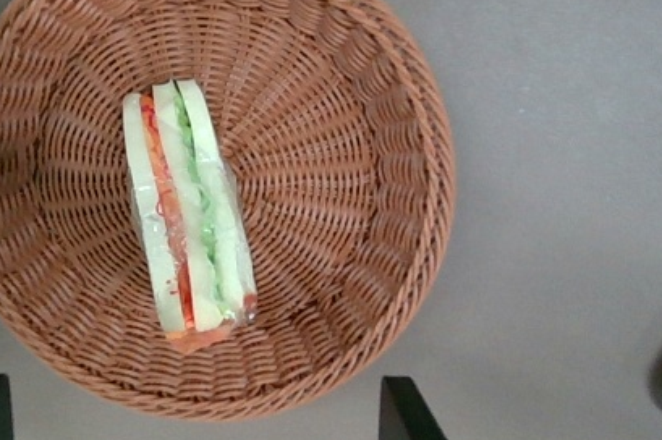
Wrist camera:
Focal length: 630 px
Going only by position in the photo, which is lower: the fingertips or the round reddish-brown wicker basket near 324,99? the fingertips
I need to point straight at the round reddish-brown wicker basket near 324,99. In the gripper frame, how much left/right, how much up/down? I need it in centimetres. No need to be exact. 6 right, 7 up
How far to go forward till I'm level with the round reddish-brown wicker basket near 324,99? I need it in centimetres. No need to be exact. 23
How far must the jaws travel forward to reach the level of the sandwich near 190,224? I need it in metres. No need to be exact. 0.16
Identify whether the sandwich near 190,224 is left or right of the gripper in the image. left
